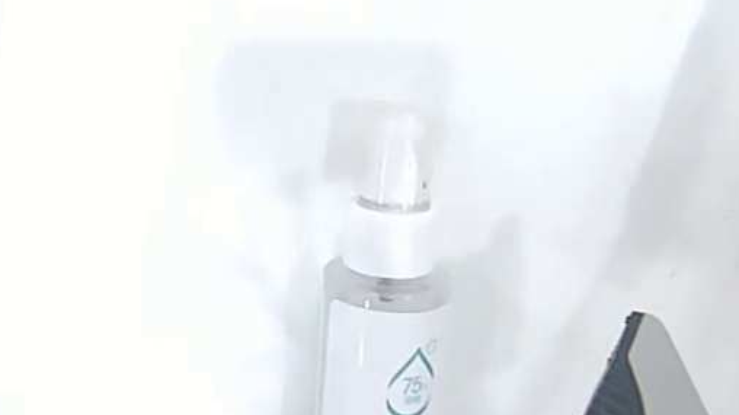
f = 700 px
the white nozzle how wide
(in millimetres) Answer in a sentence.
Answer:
Side to side, the width of the white nozzle is about 20mm.
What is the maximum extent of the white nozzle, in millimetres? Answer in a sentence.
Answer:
The longest visible dimension of the white nozzle is 44mm.
